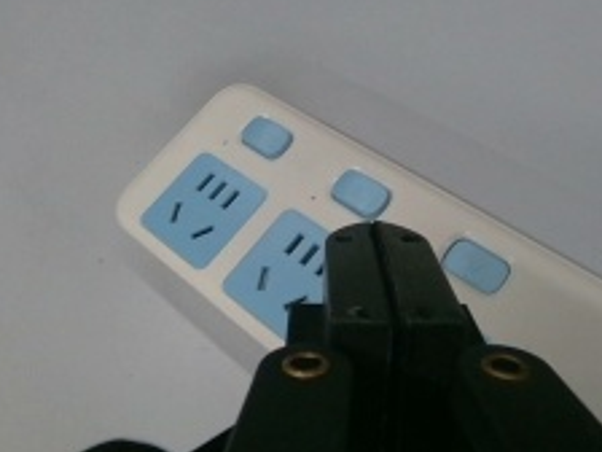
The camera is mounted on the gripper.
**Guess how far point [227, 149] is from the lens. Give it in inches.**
That's 8.1in.

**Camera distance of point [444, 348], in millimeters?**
It's roughly 75mm from the lens.

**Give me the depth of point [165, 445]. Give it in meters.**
0.192m.

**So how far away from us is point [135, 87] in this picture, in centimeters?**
27.3cm or so.

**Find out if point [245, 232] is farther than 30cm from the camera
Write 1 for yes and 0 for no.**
0

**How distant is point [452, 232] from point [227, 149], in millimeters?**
The distance is about 84mm.

